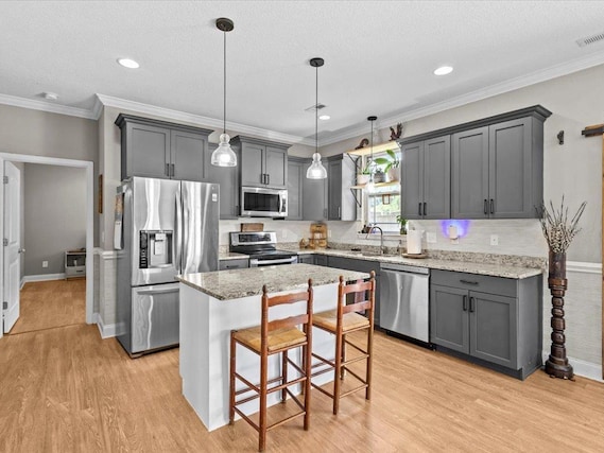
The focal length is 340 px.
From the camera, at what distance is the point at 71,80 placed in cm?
341

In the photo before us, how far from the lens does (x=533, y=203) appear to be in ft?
10.2

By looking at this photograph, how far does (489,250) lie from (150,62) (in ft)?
12.5

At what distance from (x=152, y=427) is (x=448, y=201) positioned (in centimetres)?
335

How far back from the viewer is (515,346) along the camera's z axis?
293cm

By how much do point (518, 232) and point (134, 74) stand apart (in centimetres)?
407

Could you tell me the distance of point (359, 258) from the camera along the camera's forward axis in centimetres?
432

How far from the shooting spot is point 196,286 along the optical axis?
2.23 m

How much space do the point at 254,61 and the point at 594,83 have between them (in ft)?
9.68

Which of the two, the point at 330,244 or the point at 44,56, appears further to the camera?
the point at 330,244

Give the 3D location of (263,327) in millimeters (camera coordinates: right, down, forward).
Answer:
(-219, 577, 1959)

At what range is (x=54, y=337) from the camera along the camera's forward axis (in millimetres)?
3900

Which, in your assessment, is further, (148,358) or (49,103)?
(49,103)

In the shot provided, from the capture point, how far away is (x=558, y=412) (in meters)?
2.46

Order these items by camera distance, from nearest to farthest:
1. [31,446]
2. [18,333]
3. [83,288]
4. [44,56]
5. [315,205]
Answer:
1. [31,446]
2. [44,56]
3. [18,333]
4. [315,205]
5. [83,288]

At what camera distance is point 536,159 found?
3148 mm

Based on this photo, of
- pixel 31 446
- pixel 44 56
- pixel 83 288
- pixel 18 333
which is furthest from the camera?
pixel 83 288

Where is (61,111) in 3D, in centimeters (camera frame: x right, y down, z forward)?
(-295, -140, 417)

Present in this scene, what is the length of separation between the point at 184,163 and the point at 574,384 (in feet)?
14.4

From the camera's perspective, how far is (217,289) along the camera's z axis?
83.1 inches

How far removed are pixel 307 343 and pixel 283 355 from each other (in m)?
0.42

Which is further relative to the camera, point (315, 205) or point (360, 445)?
point (315, 205)

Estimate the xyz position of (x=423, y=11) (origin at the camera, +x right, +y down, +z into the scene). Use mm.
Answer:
(813, -1449, 2323)
